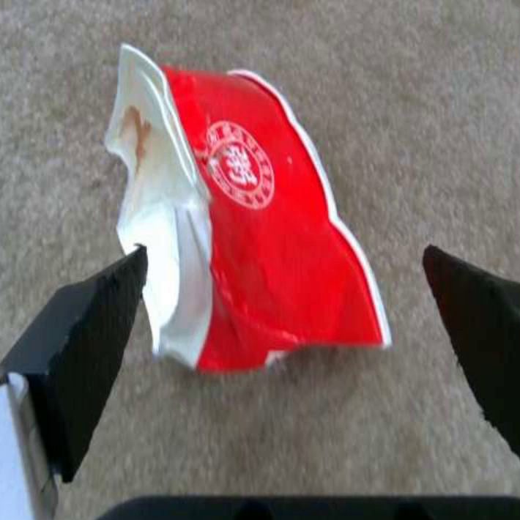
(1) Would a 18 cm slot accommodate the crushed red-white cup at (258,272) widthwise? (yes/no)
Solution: Yes
